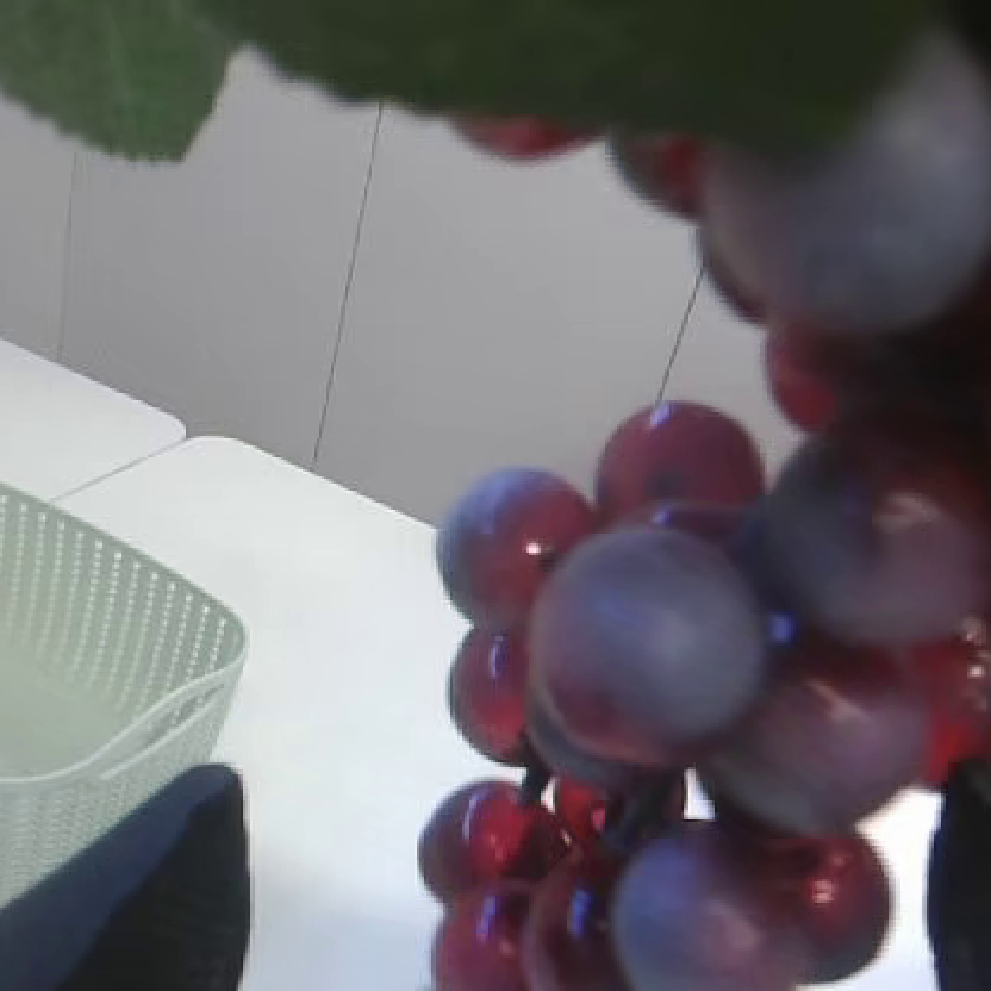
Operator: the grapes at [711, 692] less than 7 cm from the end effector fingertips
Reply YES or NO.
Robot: YES.
